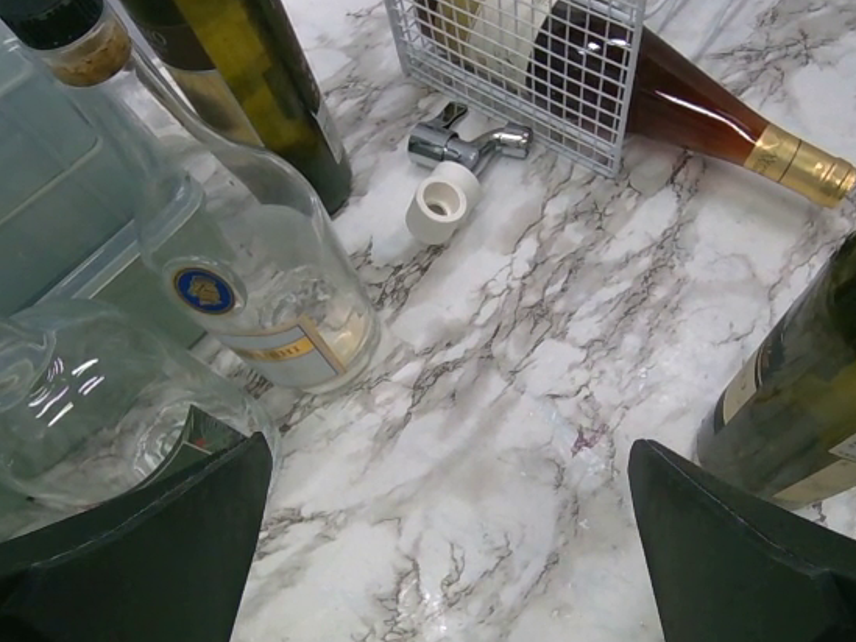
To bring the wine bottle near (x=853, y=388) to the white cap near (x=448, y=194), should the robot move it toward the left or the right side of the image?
left

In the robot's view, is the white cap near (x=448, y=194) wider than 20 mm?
yes

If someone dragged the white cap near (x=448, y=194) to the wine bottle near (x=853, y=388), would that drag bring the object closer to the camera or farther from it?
closer

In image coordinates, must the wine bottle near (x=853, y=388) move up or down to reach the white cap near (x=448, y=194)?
up

